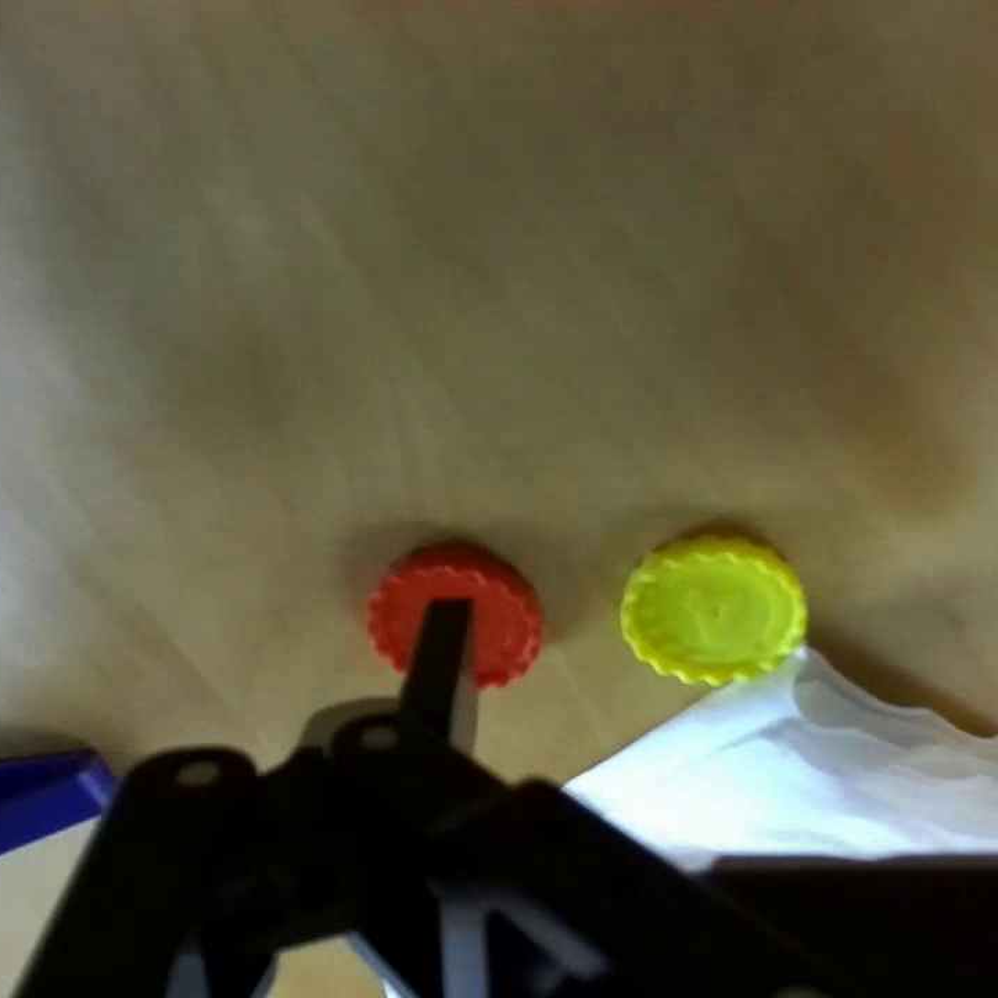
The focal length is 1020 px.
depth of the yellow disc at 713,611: 179 mm.
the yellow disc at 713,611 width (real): 32 mm.
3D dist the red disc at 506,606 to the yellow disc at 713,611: 37 mm.
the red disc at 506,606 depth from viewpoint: 182 mm.
